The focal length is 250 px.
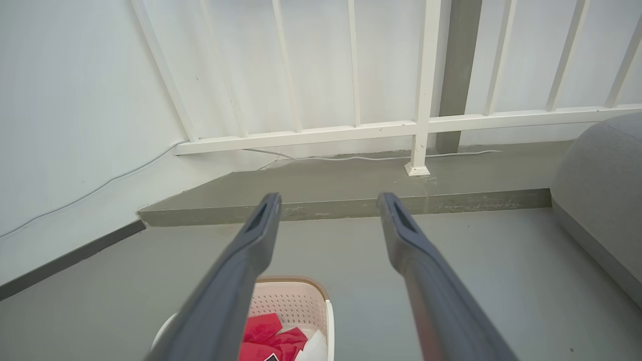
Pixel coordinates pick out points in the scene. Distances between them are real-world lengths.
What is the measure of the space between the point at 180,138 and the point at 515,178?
1178mm

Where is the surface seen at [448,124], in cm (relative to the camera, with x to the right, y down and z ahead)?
(41.2, -17.6, 78.5)

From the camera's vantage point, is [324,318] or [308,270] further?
[308,270]

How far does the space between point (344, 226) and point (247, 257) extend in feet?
2.437

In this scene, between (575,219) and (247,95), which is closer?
(575,219)

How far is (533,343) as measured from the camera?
0.453 meters

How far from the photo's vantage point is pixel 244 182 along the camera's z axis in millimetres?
1002

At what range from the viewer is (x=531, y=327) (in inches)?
18.81

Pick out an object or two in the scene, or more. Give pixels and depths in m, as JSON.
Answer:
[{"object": "basket", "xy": [293, 300], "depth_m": 0.517}]

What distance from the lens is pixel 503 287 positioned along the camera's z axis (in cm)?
55.9

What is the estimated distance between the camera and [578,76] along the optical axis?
73.5cm

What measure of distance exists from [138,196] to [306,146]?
67.5cm

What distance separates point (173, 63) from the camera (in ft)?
2.686

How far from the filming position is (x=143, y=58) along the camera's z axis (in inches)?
29.88

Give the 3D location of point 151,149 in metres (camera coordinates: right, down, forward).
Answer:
(-0.599, -0.108, 0.866)

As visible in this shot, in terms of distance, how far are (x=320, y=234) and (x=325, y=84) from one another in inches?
24.08

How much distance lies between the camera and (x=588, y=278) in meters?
0.542

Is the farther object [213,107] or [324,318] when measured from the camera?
[213,107]
